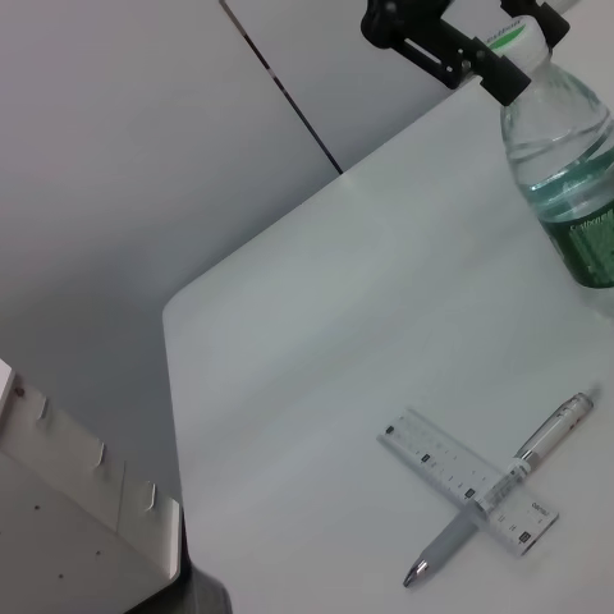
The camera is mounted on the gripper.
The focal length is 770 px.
<question>What is the distance between the ruler at [490, 493] and the white cap at [519, 41], measured point to point? Report lengths in inches. A rough figure will do. Number only.</question>
<answer>9</answer>
<question>Depth estimate for the white cap, please. Report lengths in inches. A rough figure will do. Number only.</question>
<answer>15</answer>
<question>If I'm looking through this camera, how far away is the bottle? Report lengths in inches. A rough figure will do. Number only.</question>
<answer>16</answer>
<question>how far away is the pen from the camera in this shot
Report lengths in inches. A rough figure will do. Number only.</question>
<answer>16</answer>
